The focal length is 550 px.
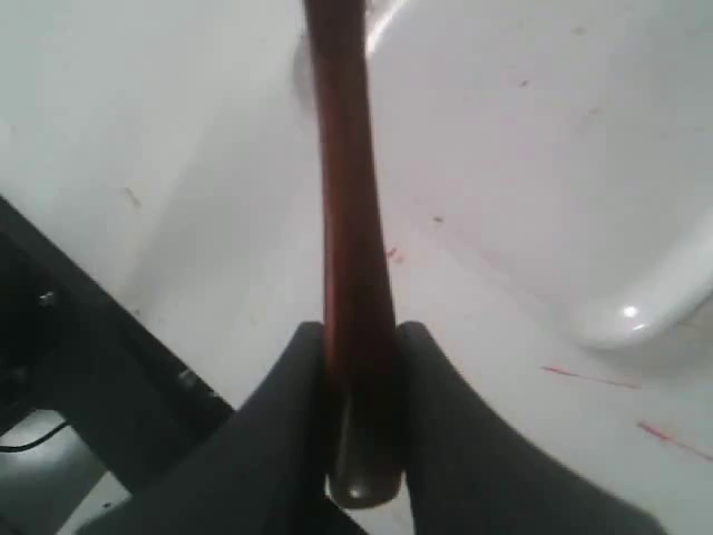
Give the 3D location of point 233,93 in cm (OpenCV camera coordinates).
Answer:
(-6.1, -7.5, 27.5)

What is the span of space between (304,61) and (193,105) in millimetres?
69

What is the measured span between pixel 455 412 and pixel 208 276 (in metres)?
0.245

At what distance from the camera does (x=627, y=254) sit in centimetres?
22.4

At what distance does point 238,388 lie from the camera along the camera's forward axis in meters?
0.323

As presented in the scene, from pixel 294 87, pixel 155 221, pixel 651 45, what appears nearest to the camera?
pixel 651 45

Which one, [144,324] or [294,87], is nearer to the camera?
[294,87]

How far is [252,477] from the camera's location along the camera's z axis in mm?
70

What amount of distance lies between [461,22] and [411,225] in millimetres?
89

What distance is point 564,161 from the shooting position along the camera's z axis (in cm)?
22.5

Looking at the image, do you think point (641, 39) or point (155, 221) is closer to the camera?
point (641, 39)

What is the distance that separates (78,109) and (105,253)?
0.278 feet

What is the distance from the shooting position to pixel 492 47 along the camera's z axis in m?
0.225

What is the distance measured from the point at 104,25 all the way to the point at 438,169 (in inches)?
7.68

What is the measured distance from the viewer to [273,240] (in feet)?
0.943

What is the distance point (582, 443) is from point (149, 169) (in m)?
0.258

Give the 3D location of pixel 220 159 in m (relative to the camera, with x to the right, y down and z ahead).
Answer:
(-0.071, -0.044, 0.287)

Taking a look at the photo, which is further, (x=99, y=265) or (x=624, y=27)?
(x=99, y=265)

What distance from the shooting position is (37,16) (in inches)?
12.16

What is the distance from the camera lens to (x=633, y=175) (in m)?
0.217

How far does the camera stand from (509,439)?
7.8 centimetres

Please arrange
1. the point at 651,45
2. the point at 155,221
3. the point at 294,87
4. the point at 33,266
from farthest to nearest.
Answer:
the point at 33,266
the point at 155,221
the point at 294,87
the point at 651,45

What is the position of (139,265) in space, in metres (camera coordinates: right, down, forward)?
(-0.128, 0.013, 0.328)
